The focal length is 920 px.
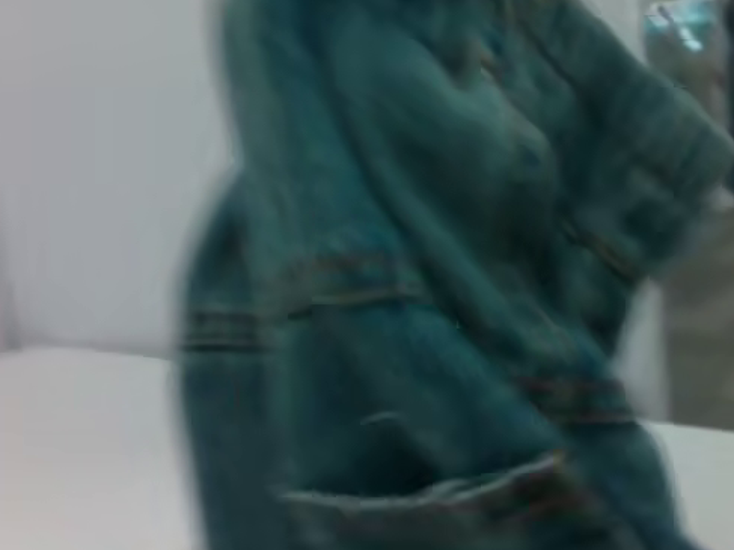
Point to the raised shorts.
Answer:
[430, 347]

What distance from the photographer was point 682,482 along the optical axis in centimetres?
53.5

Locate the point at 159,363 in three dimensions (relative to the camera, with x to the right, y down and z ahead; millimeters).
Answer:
(-217, 93, 963)

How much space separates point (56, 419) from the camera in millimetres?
794

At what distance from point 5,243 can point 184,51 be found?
328 mm

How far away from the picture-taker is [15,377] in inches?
38.28

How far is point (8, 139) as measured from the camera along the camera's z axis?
3.206 feet

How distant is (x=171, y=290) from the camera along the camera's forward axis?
0.932 m

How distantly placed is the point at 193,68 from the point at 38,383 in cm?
35.3

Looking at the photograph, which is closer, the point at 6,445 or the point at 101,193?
the point at 6,445

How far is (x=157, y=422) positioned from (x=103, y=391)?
0.488 feet

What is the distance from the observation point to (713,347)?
293.9 centimetres

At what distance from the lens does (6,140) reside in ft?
3.211

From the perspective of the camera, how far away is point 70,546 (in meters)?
0.529

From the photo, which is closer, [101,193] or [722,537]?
[722,537]

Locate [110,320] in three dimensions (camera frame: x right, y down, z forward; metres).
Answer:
(-0.273, 0.048, 0.984)

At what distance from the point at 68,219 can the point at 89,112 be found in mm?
121

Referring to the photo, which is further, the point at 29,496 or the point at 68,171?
the point at 68,171
